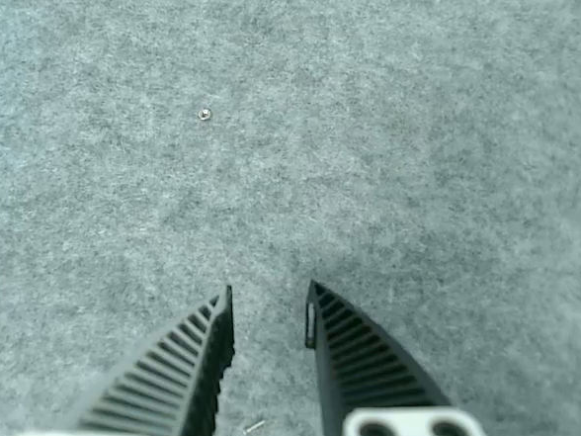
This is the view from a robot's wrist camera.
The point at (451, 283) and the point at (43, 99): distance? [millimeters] around 175 mm
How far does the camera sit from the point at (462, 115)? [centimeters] around 18.2 cm
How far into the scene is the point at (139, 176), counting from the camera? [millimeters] around 172 mm
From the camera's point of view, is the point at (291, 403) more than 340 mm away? no
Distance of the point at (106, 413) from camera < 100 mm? yes
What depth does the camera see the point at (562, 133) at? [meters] around 0.182 m
